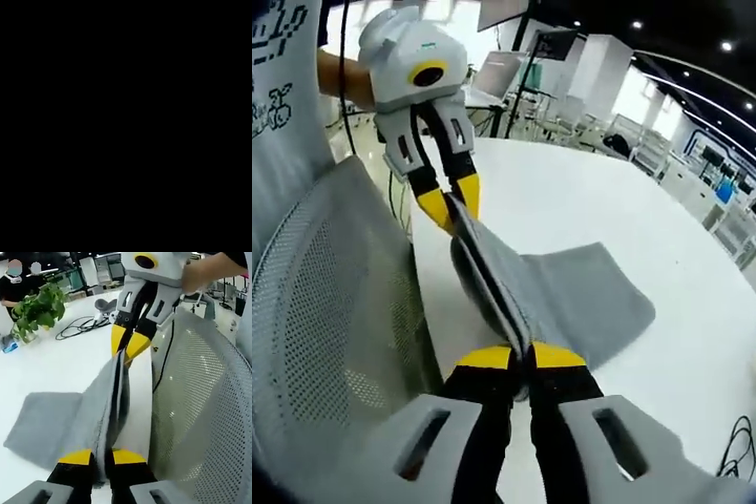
Operator: Measure how far the potted plant seen at [36, 306] and the white table seen at [0, 397] are from each other. Measure in mm. A rough figure will do. Digits only.
Robot: 475
Operator: What's the distance to the spot at [164, 475] from the camera position? Measure in mm. A rough figure will do. Digits only.
Robot: 175
Operator: Need depth of the white table seen at [0, 397] from the camera. Measure in mm. A rough figure will do. Digits only.
Robot: 369
Operator: Which sits further from the lens, the potted plant seen at [36, 306] or the spot at [49, 330]?
Robot: spot at [49, 330]
